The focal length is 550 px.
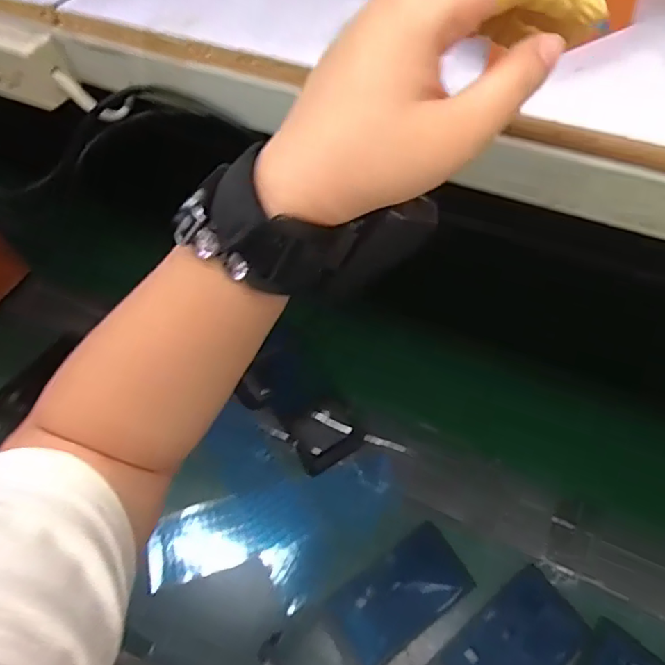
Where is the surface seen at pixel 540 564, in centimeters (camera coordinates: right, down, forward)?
(22.0, 24.0, 58.2)

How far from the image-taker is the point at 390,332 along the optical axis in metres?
0.66

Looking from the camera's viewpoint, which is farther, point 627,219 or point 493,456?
point 493,456

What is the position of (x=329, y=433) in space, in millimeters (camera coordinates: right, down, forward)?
(0, 119, 678)

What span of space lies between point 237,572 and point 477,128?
0.57m

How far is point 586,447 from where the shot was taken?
62.9 centimetres

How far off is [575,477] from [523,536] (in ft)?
0.29

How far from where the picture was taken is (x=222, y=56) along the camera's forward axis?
13.99 inches

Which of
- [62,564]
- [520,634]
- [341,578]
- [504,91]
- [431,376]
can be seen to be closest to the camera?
[504,91]

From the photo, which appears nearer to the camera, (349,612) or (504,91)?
(504,91)

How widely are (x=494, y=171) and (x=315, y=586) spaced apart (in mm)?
478

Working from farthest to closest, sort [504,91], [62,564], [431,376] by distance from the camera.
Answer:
[431,376], [62,564], [504,91]

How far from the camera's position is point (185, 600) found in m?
0.61

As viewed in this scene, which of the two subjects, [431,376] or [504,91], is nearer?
[504,91]

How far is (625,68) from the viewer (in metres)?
0.30

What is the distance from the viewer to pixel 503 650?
1.777 feet

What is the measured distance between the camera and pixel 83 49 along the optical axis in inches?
16.43

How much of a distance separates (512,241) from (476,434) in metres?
0.24

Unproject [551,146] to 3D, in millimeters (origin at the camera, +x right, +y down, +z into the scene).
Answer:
(121, -102, 284)

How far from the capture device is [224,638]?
59.5 cm

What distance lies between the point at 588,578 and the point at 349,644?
0.826 ft

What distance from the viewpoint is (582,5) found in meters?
0.17

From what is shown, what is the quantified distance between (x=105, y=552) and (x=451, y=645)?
428mm
